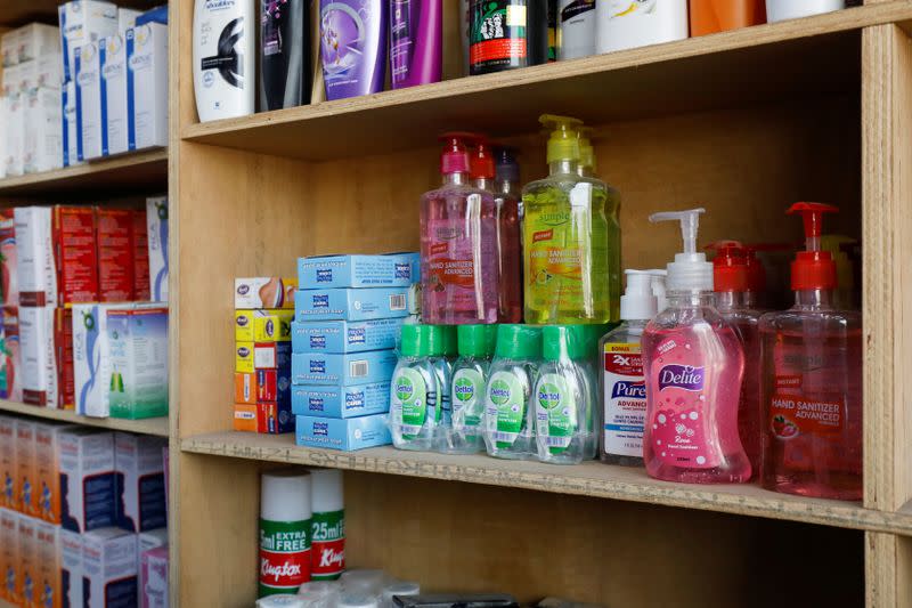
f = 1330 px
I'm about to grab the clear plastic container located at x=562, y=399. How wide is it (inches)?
1.7 inches.
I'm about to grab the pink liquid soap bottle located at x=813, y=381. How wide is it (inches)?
2.5 inches.
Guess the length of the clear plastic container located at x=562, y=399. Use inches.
4.0 inches.
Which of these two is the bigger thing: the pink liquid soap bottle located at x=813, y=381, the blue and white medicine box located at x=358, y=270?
The pink liquid soap bottle.
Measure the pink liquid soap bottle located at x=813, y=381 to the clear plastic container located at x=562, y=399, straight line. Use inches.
7.4 inches.
